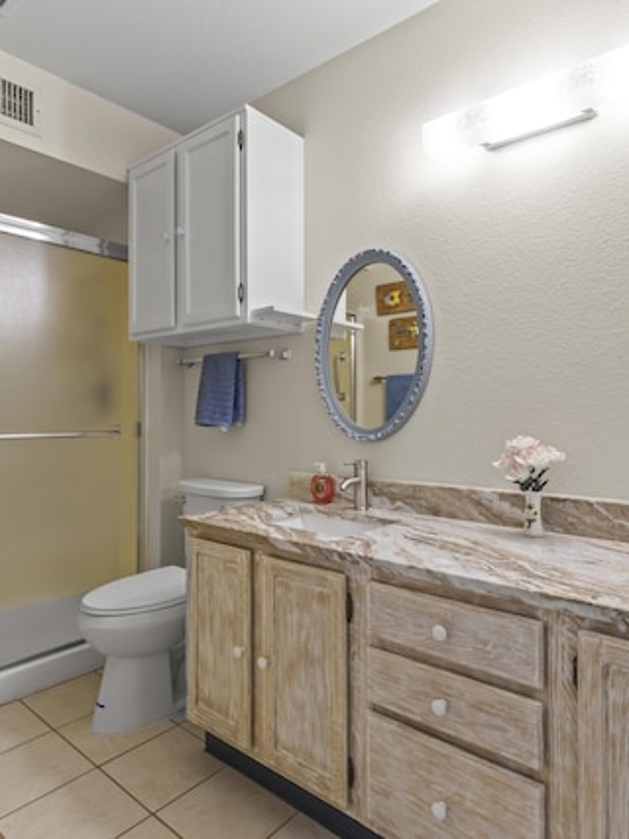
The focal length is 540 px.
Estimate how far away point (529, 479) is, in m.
1.48
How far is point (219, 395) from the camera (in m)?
2.32
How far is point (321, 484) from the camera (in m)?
1.96
